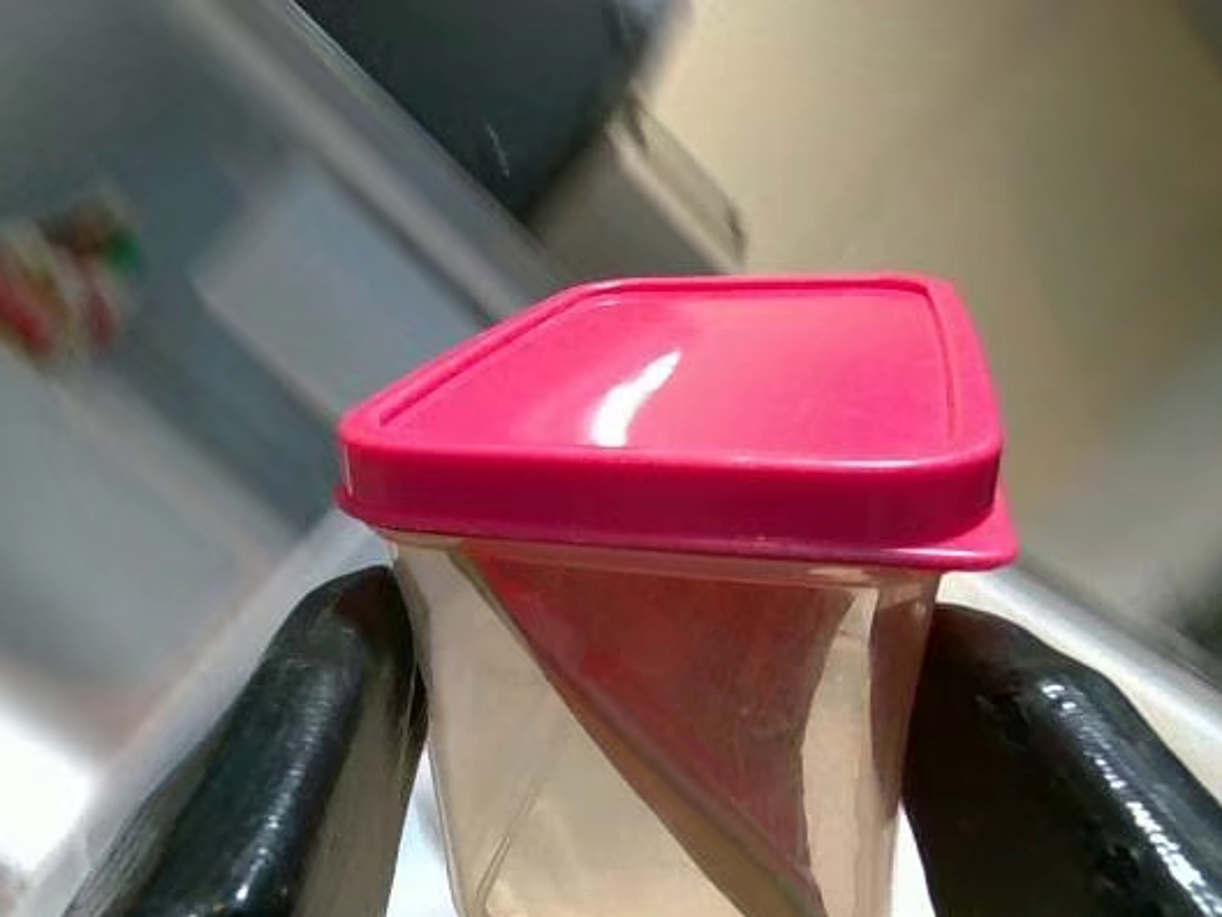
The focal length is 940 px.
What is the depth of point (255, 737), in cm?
6.7
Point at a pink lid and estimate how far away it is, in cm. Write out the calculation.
Position in the image: (781, 417)
Opposite edges: (343, 422), (998, 422)
Size in pixels = 998 - 343 = 655 px
Actual size ≈ 5.8 cm
Distance from the camera = focal length * actual size / size in pixels = 940 * 5.8 / 655 = 8.3 cm
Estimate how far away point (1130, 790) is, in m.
0.064
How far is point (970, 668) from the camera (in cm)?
8.1
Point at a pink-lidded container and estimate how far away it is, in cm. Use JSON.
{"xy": [672, 503], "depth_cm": 7.4}
